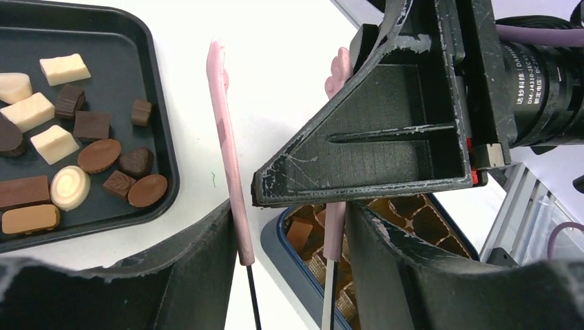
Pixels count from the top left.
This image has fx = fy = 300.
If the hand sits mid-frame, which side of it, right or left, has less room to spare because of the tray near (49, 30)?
Left

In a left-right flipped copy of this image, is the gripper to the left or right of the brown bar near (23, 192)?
Left

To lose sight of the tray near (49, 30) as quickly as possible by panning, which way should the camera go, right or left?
Right

